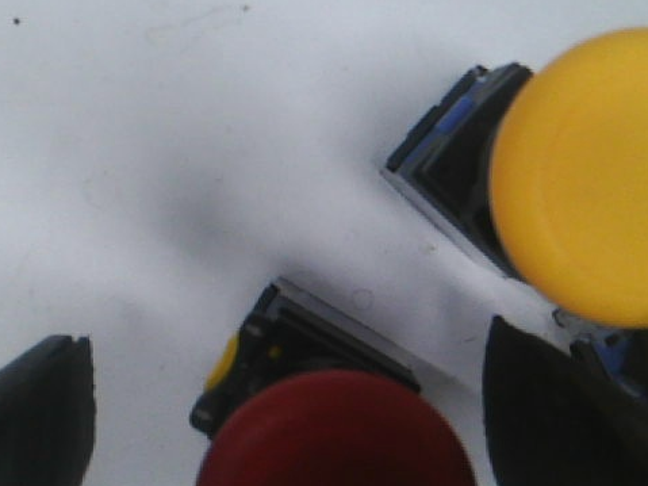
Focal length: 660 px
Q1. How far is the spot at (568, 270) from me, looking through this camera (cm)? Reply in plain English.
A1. From the viewpoint of this photo, the spot at (568, 270) is 8.7 cm away.

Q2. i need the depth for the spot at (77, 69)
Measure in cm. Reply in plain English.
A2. The distance from the camera to the spot at (77, 69) is 15.2 cm.

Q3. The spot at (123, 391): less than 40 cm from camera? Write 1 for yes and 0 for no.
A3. 1

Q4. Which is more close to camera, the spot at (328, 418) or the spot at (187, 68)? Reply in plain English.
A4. Between the spot at (187, 68) and the spot at (328, 418), the nearer to the camera turns out to be the spot at (328, 418).

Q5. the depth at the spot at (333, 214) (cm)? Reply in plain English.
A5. The image puts the spot at (333, 214) at a depth of 16.1 cm.

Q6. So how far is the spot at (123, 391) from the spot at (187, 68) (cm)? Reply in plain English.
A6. The spot at (123, 391) and the spot at (187, 68) are 7.9 cm apart.

